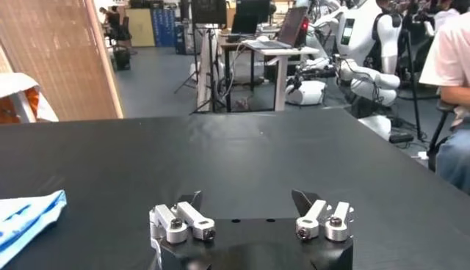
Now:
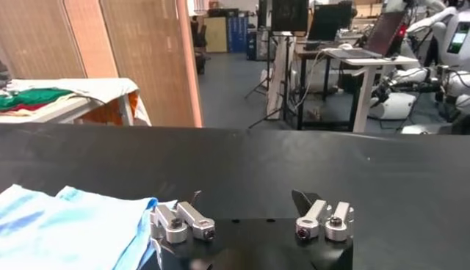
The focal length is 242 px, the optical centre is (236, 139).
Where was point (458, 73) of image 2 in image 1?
[347, 61]
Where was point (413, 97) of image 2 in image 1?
[324, 84]
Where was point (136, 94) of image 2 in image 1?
[37, 91]
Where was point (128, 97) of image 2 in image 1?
[25, 94]
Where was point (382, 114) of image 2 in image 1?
[301, 100]
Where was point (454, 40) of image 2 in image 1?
[344, 34]
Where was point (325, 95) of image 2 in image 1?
[253, 86]
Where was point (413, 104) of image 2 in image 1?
[324, 90]
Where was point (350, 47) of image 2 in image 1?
[267, 39]
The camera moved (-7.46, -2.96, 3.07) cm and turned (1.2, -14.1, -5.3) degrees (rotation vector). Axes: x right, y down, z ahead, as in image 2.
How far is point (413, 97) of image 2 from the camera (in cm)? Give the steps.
In image 1: (324, 84)
Lens distortion: small
With the camera's turn undone = (324, 84) rotated by (-1.2, 14.1, 5.3) degrees = (404, 95)
Shift in x = 404 − 413 = -9 px, too small to triangulate
Estimated depth ≈ 247.8 cm
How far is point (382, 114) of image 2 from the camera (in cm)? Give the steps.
In image 1: (301, 100)
Lens distortion: small
With the camera's turn undone = (301, 100) rotated by (-1.2, 14.1, 5.3) degrees = (374, 111)
Shift in x = 374 − 382 = -8 px, too small to triangulate
Estimated depth ≈ 251.3 cm
